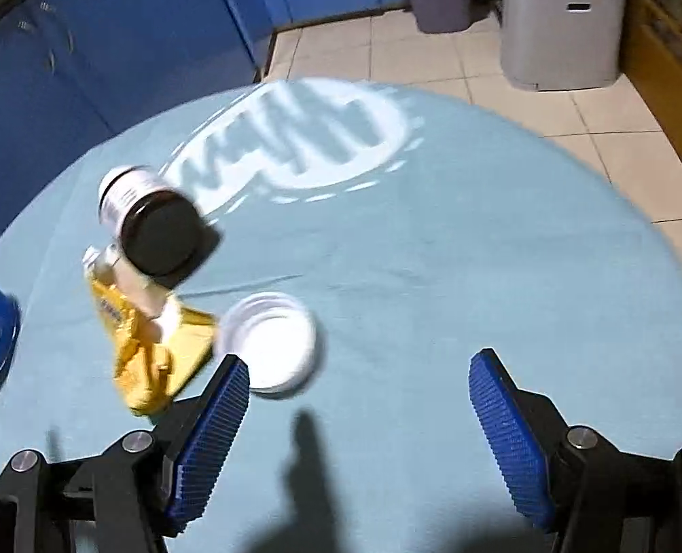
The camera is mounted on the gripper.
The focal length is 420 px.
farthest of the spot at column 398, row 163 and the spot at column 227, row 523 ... the spot at column 398, row 163
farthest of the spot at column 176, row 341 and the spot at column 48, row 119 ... the spot at column 48, row 119
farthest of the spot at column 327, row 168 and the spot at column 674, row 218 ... the spot at column 674, row 218
